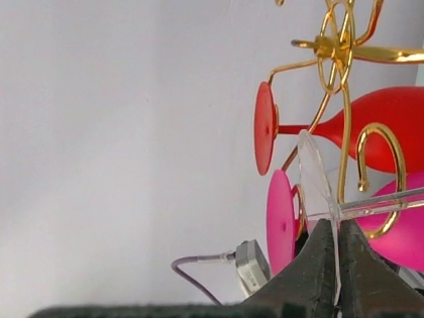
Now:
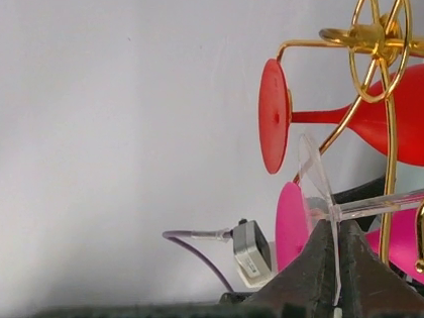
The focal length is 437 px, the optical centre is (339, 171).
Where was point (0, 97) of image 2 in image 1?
[33, 151]
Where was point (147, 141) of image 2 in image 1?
[160, 191]
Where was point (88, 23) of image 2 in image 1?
[113, 86]
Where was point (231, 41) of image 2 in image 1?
[237, 99]
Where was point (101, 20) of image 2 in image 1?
[125, 83]
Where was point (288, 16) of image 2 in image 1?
[286, 77]
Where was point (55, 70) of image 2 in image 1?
[82, 127]
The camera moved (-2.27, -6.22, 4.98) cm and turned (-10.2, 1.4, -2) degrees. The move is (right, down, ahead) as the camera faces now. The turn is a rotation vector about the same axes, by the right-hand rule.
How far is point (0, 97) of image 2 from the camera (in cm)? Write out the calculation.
Match in image 1: (33, 151)
Lens distortion: too large to triangulate
Depth ≈ 58.3 cm
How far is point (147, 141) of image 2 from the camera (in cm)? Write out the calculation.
Match in image 1: (160, 191)
Lens distortion: small
Corrected for the turn = (160, 191) rotated by (10.2, -1.4, 2) degrees = (146, 106)
Shift in y = 106 − 141 = -35 px
Pixels from centre = 106 − 171 = -65 px
Depth = (focal length × move down − pixels from centre × move ahead) ÷ shift = (437 × (-6.22) − (-65) × 4.98) ÷ (-35) = (-2718.14 − (-323.7)) ÷ (-35) = -2394.44 ÷ (-35) = 68.4 cm
